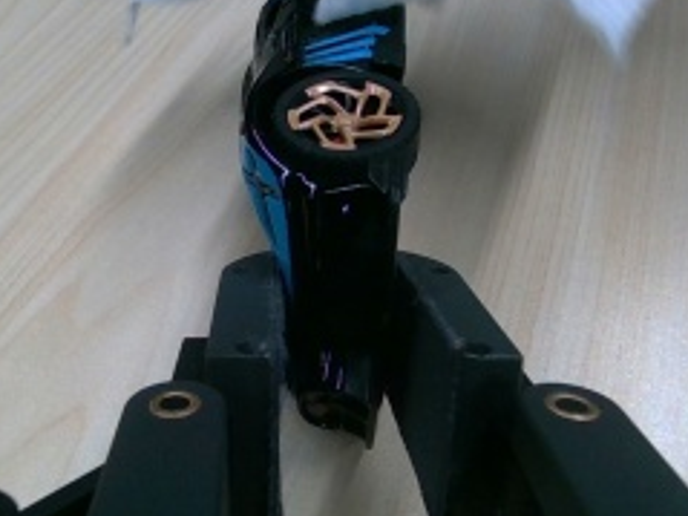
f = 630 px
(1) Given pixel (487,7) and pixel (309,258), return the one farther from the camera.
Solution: Pixel (487,7).
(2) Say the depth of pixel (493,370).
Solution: 75 mm.
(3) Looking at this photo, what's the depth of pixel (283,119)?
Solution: 88 mm.
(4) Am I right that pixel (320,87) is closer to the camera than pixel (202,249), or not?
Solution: Yes.
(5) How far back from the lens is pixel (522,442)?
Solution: 72 mm.
